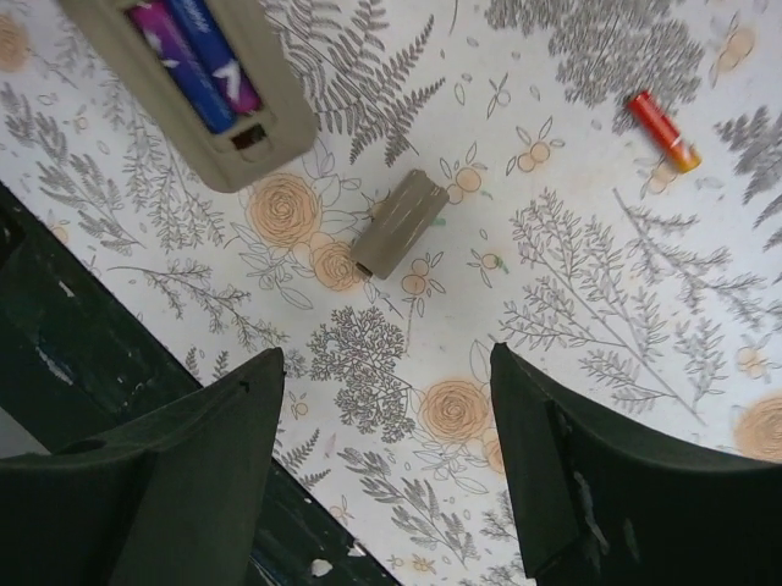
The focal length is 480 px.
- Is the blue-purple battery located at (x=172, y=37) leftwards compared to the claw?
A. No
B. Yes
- B. Yes
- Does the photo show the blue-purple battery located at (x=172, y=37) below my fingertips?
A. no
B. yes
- A. no
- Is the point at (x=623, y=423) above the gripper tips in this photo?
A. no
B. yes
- A. no
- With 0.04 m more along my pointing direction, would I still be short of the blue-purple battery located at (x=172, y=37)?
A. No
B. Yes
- B. Yes
